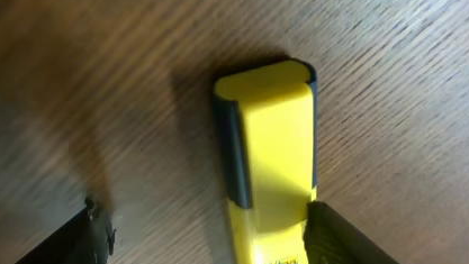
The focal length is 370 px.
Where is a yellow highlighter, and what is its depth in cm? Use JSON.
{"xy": [263, 97], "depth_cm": 7.5}
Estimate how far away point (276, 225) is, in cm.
9.3
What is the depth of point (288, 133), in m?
0.079
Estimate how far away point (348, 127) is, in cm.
10.5
